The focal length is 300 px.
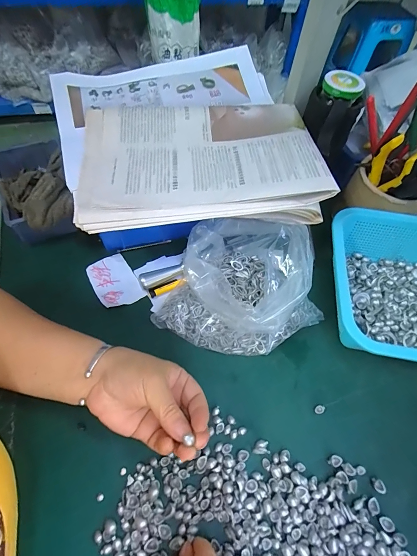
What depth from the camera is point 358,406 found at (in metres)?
0.340

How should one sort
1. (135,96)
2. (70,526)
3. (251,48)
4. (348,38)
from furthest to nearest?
(348,38) > (251,48) > (135,96) > (70,526)

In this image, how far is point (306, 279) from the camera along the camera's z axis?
1.042ft

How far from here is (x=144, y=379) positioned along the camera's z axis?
25.9 cm

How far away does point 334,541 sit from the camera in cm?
27.2

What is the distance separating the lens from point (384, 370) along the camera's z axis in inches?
14.29

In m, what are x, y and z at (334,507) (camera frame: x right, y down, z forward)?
(0.119, 0.216, 0.286)

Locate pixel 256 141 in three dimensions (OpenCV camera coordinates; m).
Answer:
(0.059, -0.170, 0.379)

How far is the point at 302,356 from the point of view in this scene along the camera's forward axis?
1.185 feet

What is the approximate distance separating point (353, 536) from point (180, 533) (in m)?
0.155

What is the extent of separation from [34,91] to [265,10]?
1335mm

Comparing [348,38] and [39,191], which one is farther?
[348,38]

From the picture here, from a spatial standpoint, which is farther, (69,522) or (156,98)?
(156,98)

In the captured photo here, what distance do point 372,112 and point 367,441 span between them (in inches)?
14.33

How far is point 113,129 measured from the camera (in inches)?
15.40

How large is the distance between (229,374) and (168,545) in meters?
0.157

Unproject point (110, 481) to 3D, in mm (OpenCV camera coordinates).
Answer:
(-92, 191, 286)

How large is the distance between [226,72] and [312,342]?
41.0cm

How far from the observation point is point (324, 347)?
372mm

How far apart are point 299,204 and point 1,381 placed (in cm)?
33.9

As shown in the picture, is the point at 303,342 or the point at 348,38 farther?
the point at 348,38

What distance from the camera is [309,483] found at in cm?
29.4

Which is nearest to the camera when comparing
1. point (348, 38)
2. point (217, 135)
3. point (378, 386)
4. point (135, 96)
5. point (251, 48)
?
point (378, 386)
